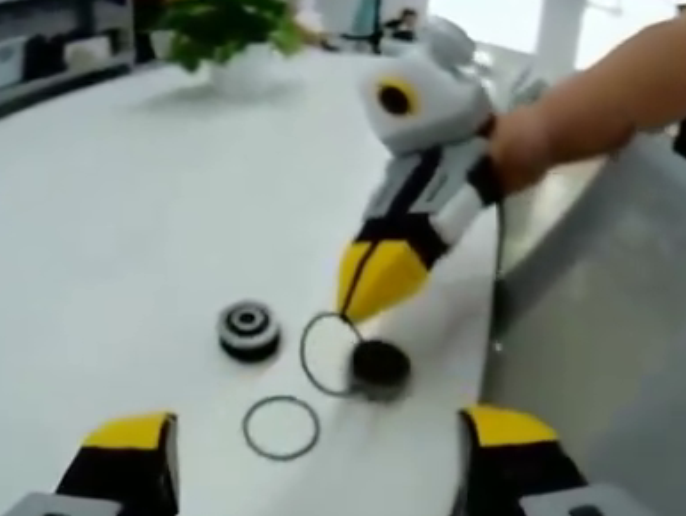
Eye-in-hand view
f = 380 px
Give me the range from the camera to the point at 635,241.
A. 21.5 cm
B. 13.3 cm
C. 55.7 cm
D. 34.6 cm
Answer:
A.
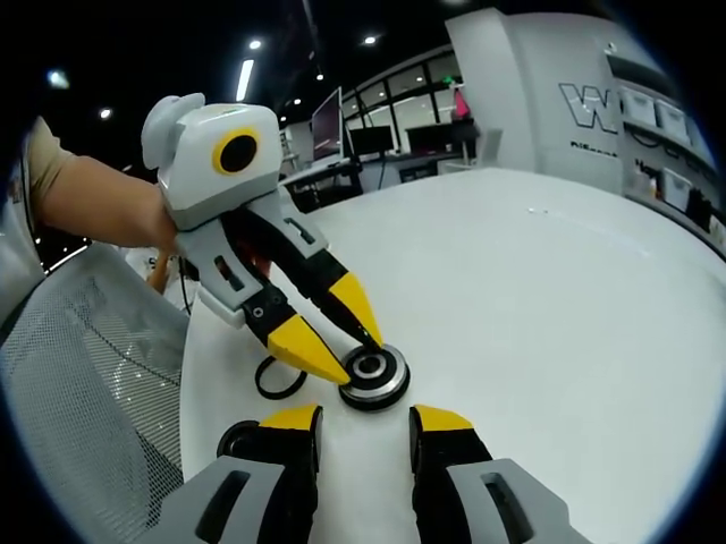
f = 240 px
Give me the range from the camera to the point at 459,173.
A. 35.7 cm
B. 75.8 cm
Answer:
B.
